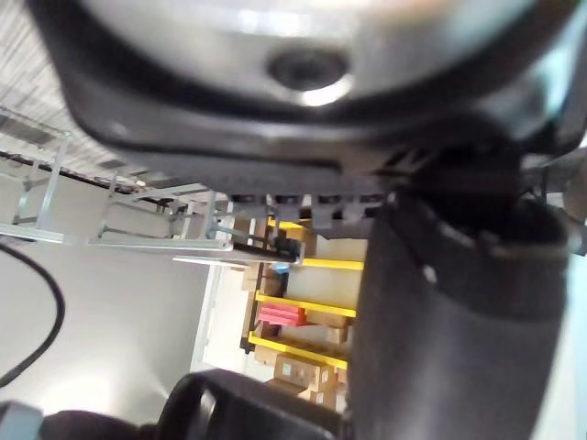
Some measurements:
- So how far away from us is point <401, 183> in this picture in cm? Leave out the unit.
= 6.4
- Please verify whether the lens is less than 3.2 cm from point <374, 357>.
= No.
- Looking at this photo, what's the depth of point <121, 90> in cm? Leave out the unit.
= 4.6
- Estimate the camera's range to point <444, 252>. Give it in cm. Leave out the unit.
= 5.4
